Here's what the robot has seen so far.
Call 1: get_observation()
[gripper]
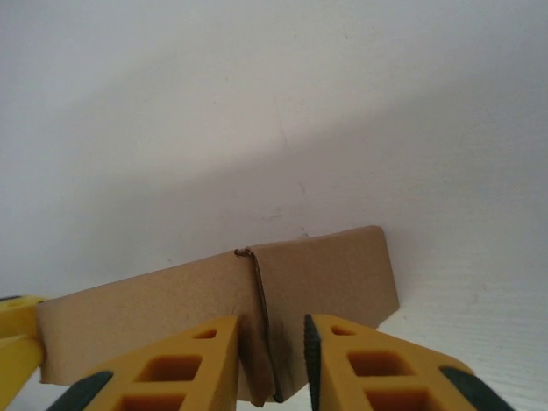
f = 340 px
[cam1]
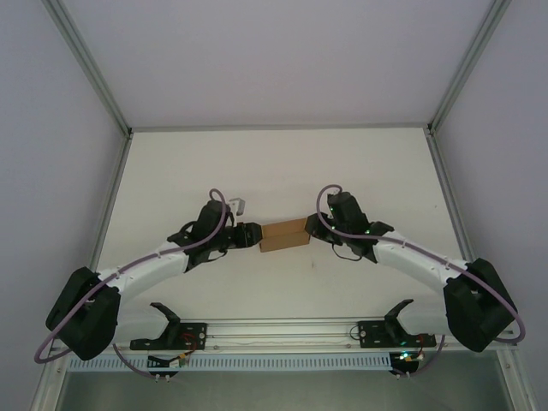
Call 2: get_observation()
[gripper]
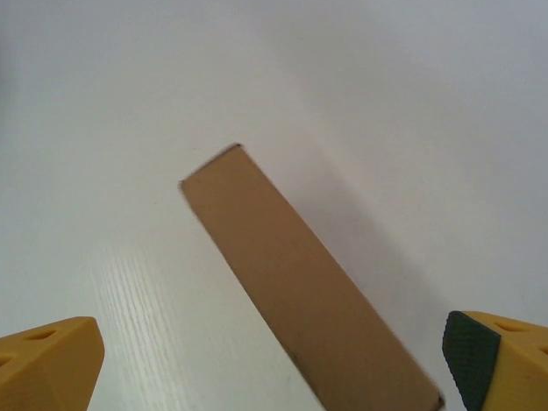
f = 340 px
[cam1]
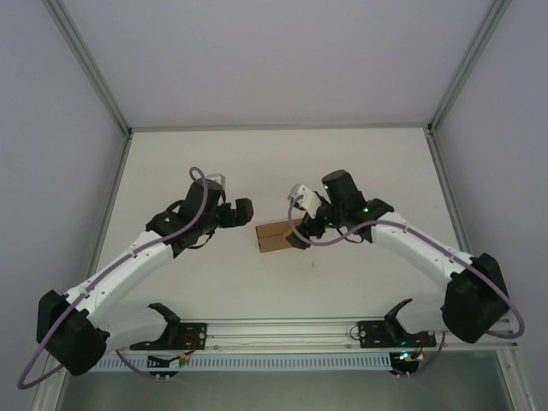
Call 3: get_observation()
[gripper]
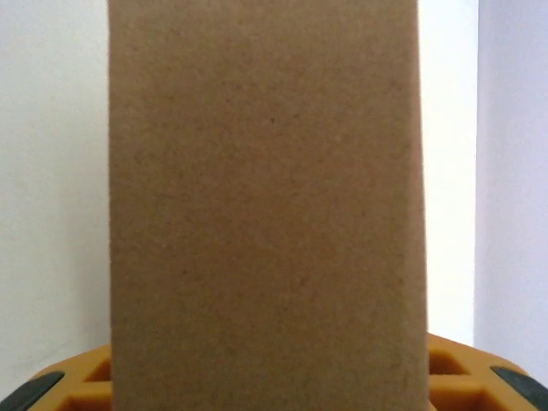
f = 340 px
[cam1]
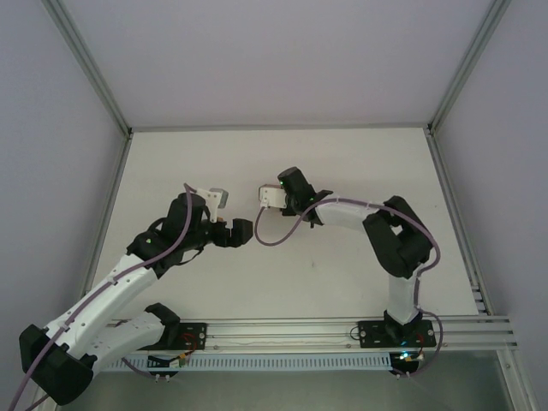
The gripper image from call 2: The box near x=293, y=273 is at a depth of 14.5 centimetres.
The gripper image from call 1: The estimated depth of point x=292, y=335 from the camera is 9.5 centimetres.
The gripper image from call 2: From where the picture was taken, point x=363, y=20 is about 34.3 centimetres away.
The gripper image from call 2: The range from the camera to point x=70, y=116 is 33.4 centimetres.
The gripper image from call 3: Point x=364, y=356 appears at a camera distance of 4.7 centimetres.
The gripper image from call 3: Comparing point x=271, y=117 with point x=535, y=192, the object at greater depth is point x=535, y=192.
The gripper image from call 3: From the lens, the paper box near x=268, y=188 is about 4.7 centimetres away.
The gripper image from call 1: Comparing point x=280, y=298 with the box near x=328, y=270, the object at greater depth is the box near x=328, y=270.
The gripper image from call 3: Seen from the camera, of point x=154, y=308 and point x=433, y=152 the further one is point x=433, y=152.
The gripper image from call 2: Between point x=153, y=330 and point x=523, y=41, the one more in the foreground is point x=153, y=330.
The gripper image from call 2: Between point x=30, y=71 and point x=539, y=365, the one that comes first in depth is point x=539, y=365.
